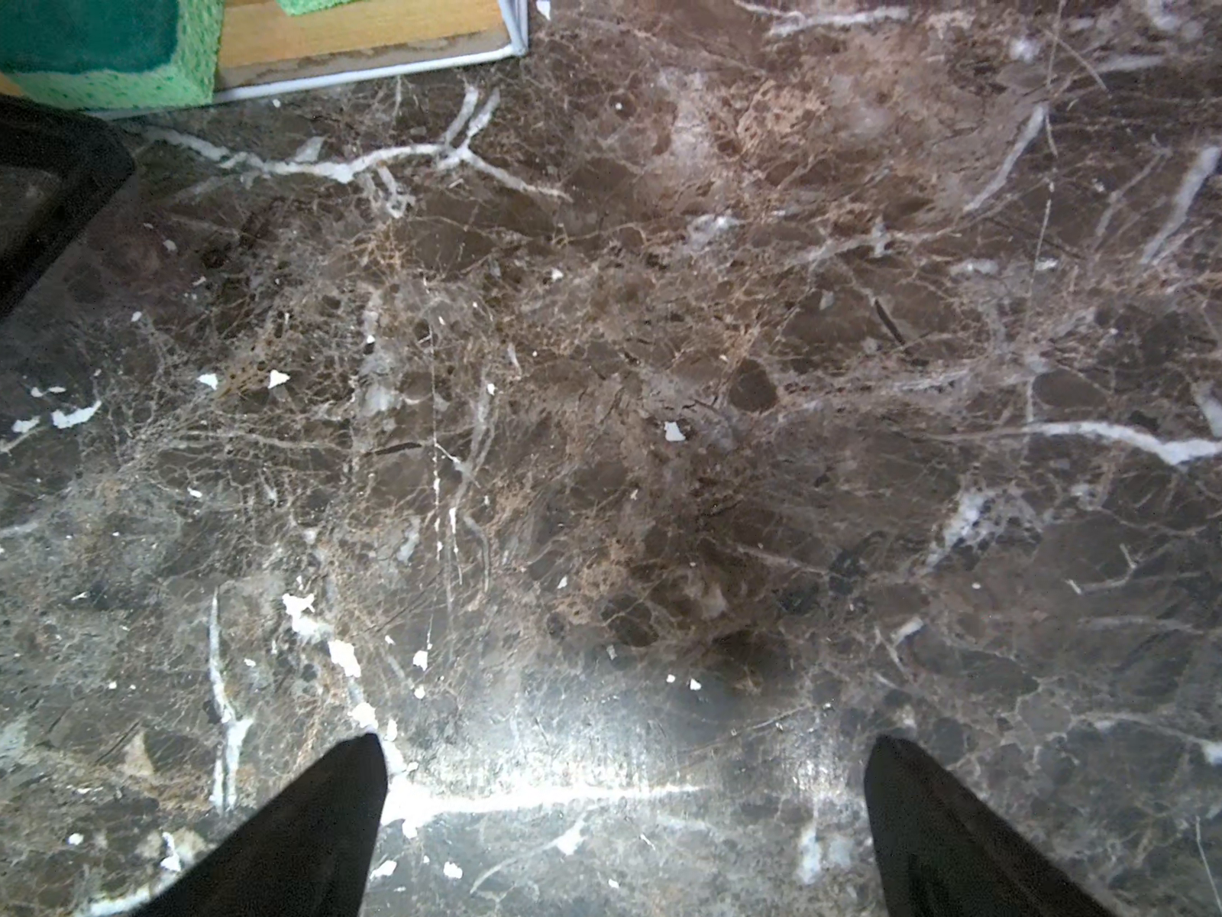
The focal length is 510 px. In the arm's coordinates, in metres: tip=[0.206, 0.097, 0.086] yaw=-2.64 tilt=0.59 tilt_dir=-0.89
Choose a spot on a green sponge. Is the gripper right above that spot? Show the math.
Green sponge: pixel (85, 52)
Going straight down, the gripper lands at: (650, 661)
Gap right in the image ≈ -0.191 m
Gap up in the image ≈ 0.189 m
Image right, in the arm's axes = (cos(yaw), sin(yaw)) = (cos(-2.64), sin(-2.64)) = (-0.877, -0.481)
Image up, in the arm's axes = (-sin(yaw), cos(yaw)) = (0.481, -0.877)
Move = gap right × image right + gap up × image up = -0.191 × (-0.877, -0.481) + 0.189 × (0.481, -0.877) = (0.258, -0.074) m
Goal = tip + move = (0.206, 0.097) + (0.258, -0.074) = (0.464, 0.023) m
Distance to move = √(0.258² + (-0.074)²) = 0.268 m
Lined up (within 0.02 m)? 0.268 ≥ 0.02, so no
